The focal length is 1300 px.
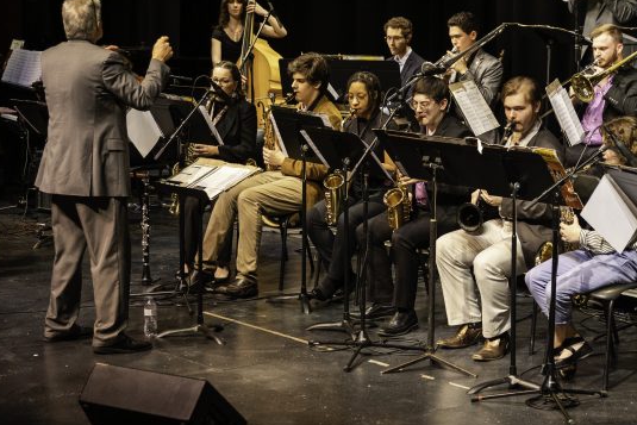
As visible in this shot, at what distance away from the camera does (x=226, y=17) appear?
9.69 meters

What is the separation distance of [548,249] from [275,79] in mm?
4027

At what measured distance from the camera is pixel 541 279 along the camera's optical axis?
5.60 meters

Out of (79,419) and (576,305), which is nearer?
(79,419)

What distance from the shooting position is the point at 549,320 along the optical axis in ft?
17.7

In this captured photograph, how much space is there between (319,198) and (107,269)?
1.54m

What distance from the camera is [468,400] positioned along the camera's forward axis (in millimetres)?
5422

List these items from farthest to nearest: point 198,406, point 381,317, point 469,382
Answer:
1. point 381,317
2. point 469,382
3. point 198,406

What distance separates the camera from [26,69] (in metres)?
8.06

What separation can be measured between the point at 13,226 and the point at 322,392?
4400 millimetres

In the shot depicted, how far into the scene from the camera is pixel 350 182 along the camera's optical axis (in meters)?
6.25

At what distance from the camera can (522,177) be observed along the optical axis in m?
5.18

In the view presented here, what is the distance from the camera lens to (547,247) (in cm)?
583

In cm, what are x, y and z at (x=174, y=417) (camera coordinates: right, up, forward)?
(-49, -70, 455)

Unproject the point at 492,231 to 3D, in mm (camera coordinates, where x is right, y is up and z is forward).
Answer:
(820, -91, 6104)

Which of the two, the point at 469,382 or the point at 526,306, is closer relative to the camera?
the point at 469,382

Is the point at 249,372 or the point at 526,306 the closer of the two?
the point at 249,372

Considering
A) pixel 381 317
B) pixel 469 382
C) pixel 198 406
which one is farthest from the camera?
pixel 381 317

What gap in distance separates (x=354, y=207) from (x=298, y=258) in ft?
4.80

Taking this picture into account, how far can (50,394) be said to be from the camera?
5.59 metres

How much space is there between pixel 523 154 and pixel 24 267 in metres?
3.98

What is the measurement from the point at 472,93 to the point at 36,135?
505cm

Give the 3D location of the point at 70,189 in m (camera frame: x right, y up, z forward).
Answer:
(-1.11, 0.10, 5.97)
